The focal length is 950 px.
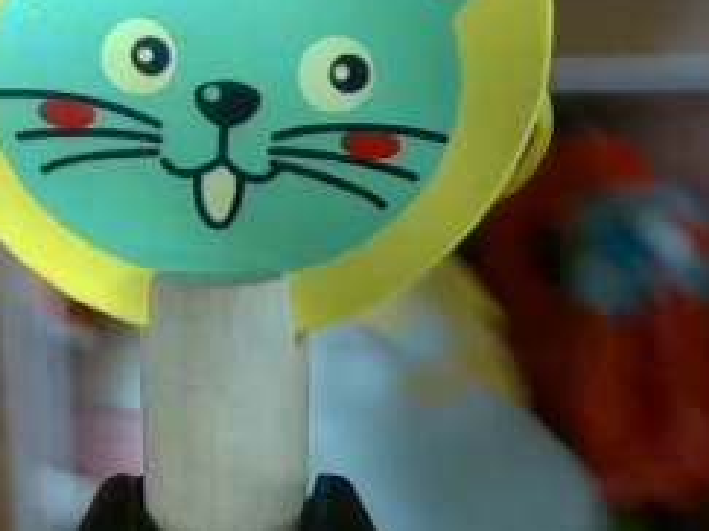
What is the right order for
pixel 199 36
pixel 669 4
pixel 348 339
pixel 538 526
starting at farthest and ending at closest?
pixel 669 4 → pixel 538 526 → pixel 348 339 → pixel 199 36

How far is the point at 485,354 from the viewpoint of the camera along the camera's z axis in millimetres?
236

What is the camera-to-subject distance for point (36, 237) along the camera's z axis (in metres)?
0.079

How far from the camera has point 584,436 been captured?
0.247 m

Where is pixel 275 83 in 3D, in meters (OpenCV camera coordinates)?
(-0.006, -0.014, 0.073)

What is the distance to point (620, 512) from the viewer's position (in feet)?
0.847

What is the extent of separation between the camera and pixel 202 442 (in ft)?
0.263

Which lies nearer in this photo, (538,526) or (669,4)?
(538,526)

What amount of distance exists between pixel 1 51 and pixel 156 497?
40 millimetres

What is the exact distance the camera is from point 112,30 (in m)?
0.072

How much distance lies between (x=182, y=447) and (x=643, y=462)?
0.192m

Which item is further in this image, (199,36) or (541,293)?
(541,293)

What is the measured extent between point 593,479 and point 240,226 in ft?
0.627

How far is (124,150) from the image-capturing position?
0.245 ft

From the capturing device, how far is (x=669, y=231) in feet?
0.819

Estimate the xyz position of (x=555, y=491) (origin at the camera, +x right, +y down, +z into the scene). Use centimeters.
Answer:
(4.7, 5.4, 24.1)

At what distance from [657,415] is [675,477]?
16 millimetres

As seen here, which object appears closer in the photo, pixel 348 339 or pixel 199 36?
pixel 199 36

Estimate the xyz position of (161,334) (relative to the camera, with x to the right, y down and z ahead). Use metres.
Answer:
(-0.016, 0.006, 0.079)

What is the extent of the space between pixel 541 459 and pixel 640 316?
43 millimetres

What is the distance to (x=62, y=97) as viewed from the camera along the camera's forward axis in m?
0.074

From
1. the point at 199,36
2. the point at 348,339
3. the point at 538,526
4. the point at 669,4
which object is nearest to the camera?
the point at 199,36
